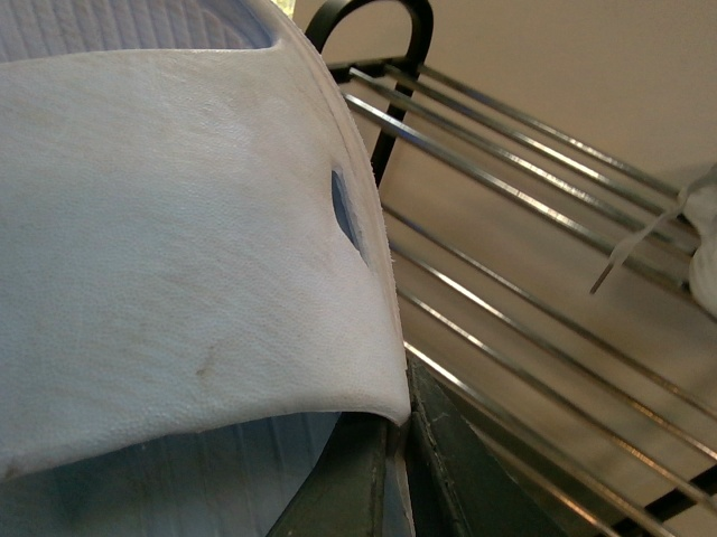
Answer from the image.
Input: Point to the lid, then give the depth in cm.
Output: I can't find the lid in this picture.
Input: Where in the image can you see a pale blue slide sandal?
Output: (180, 257)
